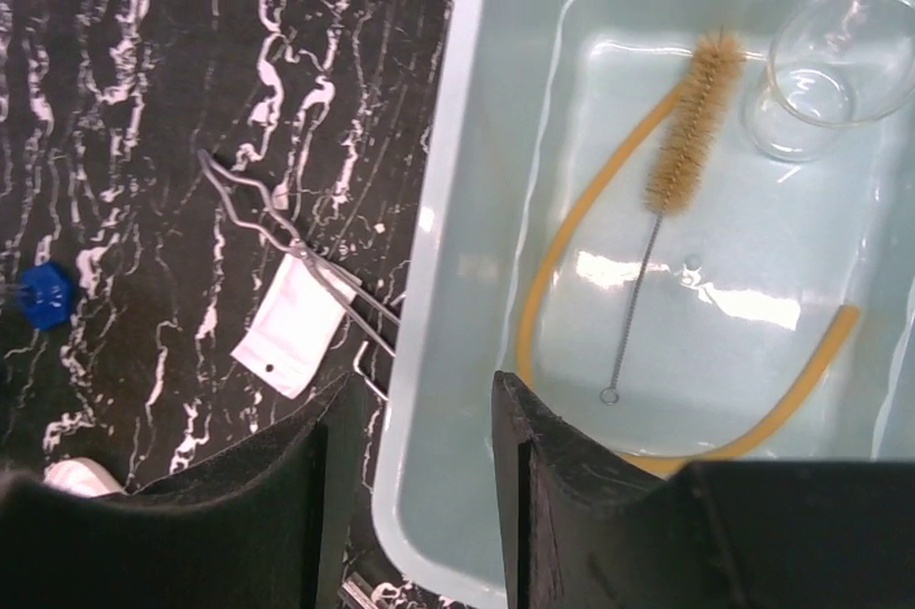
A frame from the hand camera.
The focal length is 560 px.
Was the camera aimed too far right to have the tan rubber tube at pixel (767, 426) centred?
no
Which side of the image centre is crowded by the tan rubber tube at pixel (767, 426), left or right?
right
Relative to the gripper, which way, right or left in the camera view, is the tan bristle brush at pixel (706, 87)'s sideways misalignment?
right
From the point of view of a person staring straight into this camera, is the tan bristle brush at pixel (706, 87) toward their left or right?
left
